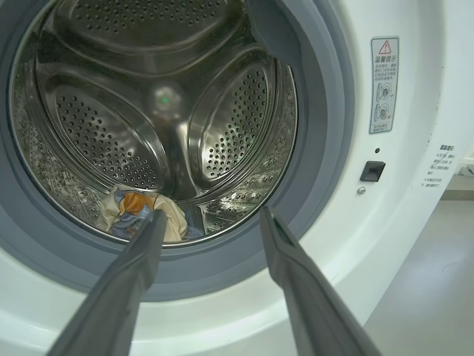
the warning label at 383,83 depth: 18.8 cm
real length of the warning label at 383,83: 7.4 cm
